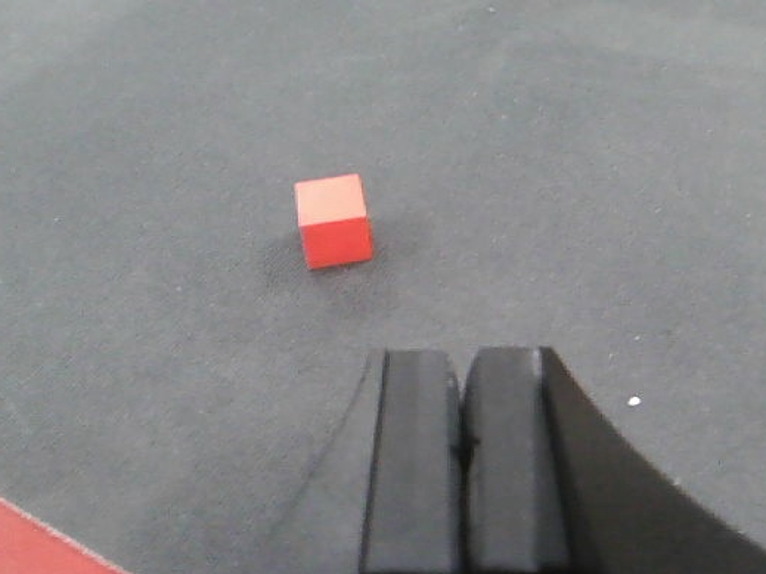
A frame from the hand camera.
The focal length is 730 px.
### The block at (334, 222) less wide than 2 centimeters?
No.

